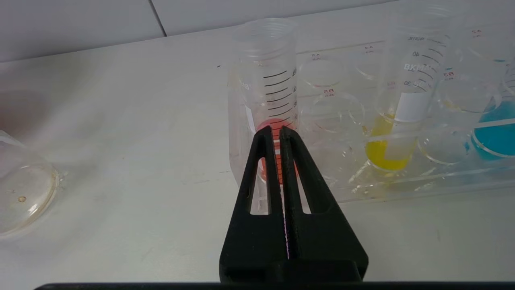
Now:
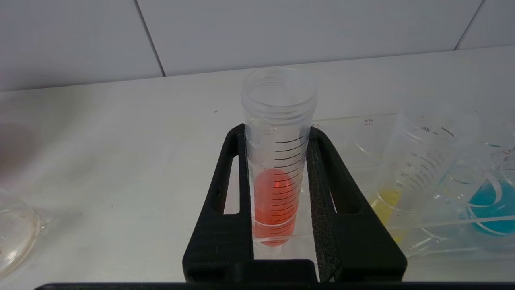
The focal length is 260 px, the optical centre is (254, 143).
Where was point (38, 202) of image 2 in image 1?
[54, 159]
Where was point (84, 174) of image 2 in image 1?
[94, 132]
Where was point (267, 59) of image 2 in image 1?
[268, 13]
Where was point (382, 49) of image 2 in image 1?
out of view
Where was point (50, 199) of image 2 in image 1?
[65, 155]
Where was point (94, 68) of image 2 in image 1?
[95, 31]
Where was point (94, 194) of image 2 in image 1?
[105, 149]
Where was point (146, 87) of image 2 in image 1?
[148, 48]
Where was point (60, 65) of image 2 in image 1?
[61, 30]
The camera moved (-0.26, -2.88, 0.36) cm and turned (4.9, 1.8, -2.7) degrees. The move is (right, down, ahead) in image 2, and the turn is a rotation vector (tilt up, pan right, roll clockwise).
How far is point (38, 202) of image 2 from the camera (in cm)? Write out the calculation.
Same point in image 1: (54, 159)
Lens distortion: small
With the camera's turn undone = (54, 159) rotated by (-4.9, -1.8, 2.7) degrees = (38, 172)
Shift in y = 172 − 202 = -30 px
Pixels from centre = 172 − 143 = 29 px
Depth = (focal length × move down − pixels from centre × move ahead) ÷ shift = (260 × (-2.88) − 29 × 0.36) ÷ (-30) = (-748.8 − 10.44) ÷ (-30) = -759.24 ÷ (-30) = 25.3 cm
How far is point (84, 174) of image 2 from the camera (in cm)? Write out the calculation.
Same point in image 1: (94, 132)
Lens distortion: small
With the camera's turn undone = (94, 132) rotated by (-4.9, -1.8, 2.7) degrees = (83, 146)
Shift in y = 146 − 174 = -28 px
Pixels from centre = 146 − 143 = 3 px
Depth = (focal length × move down − pixels from centre × move ahead) ÷ shift = (260 × (-2.88) − 3 × 0.36) ÷ (-28) = (-748.8 − 1.08) ÷ (-28) = -749.88 ÷ (-28) = 26.8 cm
